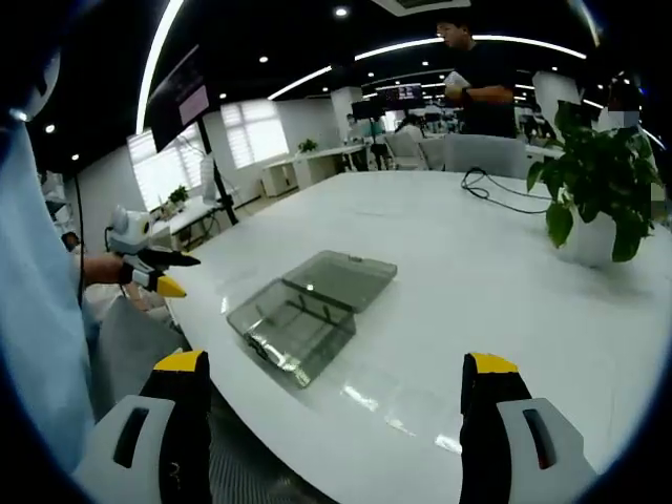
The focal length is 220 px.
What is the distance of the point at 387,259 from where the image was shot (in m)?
0.425

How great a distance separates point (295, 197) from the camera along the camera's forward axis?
41.22 inches

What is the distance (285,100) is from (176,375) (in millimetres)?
6404

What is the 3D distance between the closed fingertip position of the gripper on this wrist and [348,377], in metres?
0.134

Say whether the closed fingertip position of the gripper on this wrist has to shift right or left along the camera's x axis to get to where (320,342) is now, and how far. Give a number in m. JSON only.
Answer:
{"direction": "left", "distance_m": 0.021}

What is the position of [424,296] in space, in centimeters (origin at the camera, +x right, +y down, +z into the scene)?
(13.4, 6.1, 31.7)

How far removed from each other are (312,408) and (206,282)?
44.7cm

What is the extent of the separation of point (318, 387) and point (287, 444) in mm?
81

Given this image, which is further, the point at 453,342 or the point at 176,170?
the point at 176,170

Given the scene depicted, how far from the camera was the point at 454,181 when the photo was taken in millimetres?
811

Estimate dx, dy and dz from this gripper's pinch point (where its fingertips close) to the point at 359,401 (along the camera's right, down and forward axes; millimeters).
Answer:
(20, 95, 77)

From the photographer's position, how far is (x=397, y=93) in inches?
82.79

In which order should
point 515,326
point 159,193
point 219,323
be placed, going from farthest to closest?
point 159,193, point 219,323, point 515,326

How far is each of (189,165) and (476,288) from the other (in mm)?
5118

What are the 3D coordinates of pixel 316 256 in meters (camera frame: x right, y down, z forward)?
(-0.040, 0.000, 0.433)

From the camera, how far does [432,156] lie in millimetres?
1505

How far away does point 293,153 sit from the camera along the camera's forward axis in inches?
210.38

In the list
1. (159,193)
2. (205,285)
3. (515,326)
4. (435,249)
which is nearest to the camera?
(515,326)

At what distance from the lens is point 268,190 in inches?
187.24

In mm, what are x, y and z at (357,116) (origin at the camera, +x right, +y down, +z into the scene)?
(351, -2399, 3233)

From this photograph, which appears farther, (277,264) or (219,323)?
(277,264)

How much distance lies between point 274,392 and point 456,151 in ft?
4.021

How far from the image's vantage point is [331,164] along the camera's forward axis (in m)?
4.068

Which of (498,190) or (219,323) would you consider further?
(498,190)

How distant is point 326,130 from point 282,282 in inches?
257.74

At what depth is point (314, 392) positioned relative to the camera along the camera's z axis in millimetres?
223

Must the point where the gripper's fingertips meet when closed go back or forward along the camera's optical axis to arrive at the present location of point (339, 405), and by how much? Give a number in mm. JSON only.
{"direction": "forward", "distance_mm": 77}
